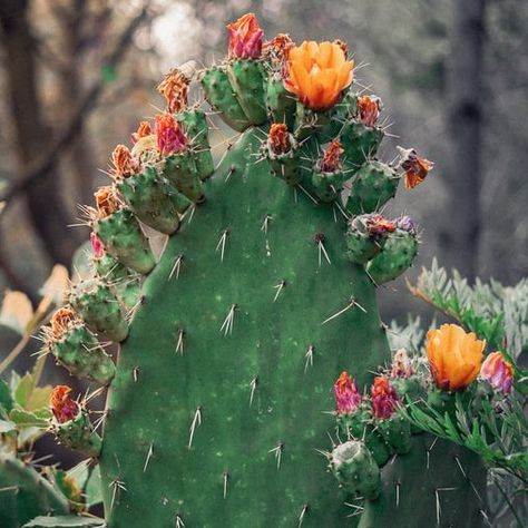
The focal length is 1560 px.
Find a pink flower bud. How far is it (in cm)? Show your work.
Position in the image: (245, 38)
Opposite edges: (245, 58), (246, 13)
Apparent size = √((246 − 245)² + (58 − 13)²) = 45 px
Real size ≈ 3.8 cm
Depth = focal length × real size ÷ apparent size = 1560 × 3.8 ÷ 45 = 131.7 cm
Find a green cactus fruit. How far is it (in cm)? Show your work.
Position in the image: (153, 199)
Opposite edges: (127, 177), (178, 222)
Apparent size = √((178 − 127)² + (222 − 177)²) = 68 px
Real size ≈ 5.7 cm
Depth = focal length × real size ÷ apparent size = 1560 × 5.7 ÷ 68 = 130.8 cm
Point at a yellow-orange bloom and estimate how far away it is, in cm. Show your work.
Position in the image: (453, 357)
Opposite edges: (448, 324), (459, 388)
Apparent size = √((459 − 448)² + (388 − 324)²) = 65 px
Real size ≈ 5.1 cm
Depth = focal length × real size ÷ apparent size = 1560 × 5.1 ÷ 65 = 122.4 cm
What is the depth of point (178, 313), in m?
1.32
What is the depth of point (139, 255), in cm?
132.9
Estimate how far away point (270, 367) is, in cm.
130.3
